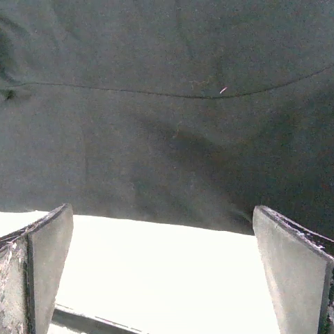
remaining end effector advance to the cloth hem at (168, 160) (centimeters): 3.8
